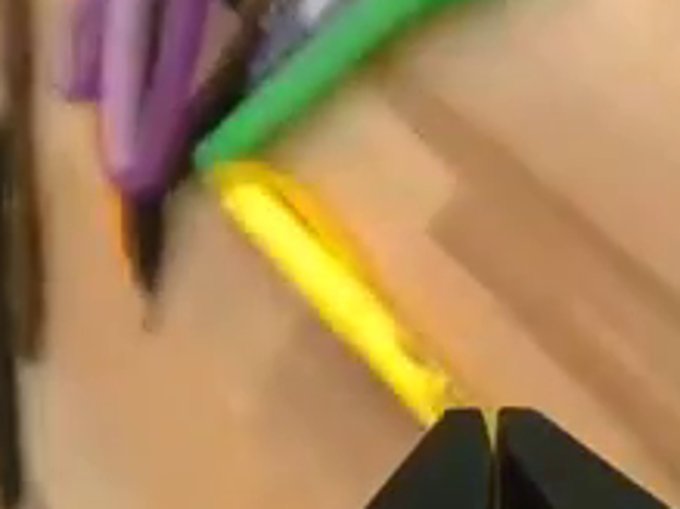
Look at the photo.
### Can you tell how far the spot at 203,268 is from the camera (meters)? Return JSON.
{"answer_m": 0.280}

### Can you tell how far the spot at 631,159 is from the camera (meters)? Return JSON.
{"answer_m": 0.180}

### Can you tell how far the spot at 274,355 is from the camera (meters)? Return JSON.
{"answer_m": 0.255}

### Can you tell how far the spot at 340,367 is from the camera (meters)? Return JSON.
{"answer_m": 0.237}

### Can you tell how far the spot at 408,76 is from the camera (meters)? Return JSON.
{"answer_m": 0.224}

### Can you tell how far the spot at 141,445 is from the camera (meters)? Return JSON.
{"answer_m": 0.298}

